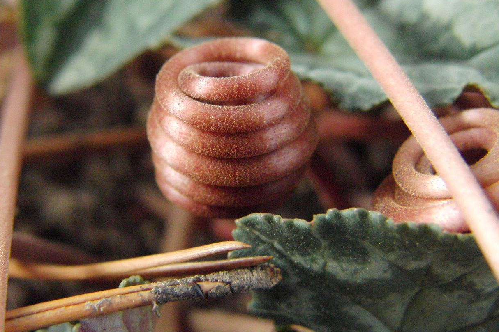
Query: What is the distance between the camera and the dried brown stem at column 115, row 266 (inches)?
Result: 2.3
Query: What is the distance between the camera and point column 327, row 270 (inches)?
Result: 2.1
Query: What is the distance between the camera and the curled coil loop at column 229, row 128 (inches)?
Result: 2.0
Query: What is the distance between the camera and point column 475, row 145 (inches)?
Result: 2.1
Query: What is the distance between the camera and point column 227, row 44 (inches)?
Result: 2.2
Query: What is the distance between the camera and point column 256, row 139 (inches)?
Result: 2.0
